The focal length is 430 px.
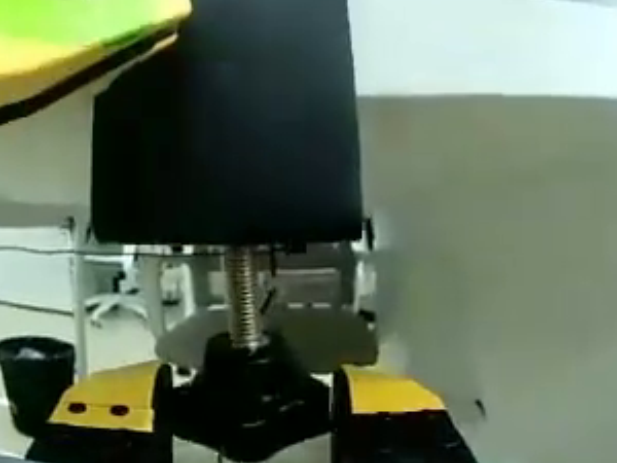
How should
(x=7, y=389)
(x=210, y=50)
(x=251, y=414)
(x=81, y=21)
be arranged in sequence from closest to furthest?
(x=81, y=21), (x=210, y=50), (x=251, y=414), (x=7, y=389)

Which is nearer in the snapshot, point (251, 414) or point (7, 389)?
point (251, 414)

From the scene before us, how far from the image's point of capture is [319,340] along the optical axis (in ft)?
2.94

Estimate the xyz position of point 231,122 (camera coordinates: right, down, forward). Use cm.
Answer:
(-1.3, -1.8, 6.9)

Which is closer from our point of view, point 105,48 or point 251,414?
point 105,48

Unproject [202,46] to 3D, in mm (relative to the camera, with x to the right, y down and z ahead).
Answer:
(-18, -32, 68)

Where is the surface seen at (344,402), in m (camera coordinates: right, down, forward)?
(0.009, 0.038, 0.090)

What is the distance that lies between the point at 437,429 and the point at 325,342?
0.83 m

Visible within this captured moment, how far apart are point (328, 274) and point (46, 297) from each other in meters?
1.54

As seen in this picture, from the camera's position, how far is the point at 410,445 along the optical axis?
75mm

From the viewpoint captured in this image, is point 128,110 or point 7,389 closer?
point 128,110

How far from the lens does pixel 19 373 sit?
88.2 cm

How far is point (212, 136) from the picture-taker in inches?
2.72

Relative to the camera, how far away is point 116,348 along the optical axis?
165.2cm

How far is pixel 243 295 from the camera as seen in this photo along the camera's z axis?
9.2cm

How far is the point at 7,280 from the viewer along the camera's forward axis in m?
1.85

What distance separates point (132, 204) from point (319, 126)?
3.5cm

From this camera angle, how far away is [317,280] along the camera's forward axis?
1.09 meters

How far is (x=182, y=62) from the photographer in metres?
0.07

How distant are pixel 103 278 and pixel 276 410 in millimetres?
2246

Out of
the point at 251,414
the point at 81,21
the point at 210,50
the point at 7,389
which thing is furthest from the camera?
the point at 7,389

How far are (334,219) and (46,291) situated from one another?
2213 millimetres

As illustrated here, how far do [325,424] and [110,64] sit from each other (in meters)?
0.09
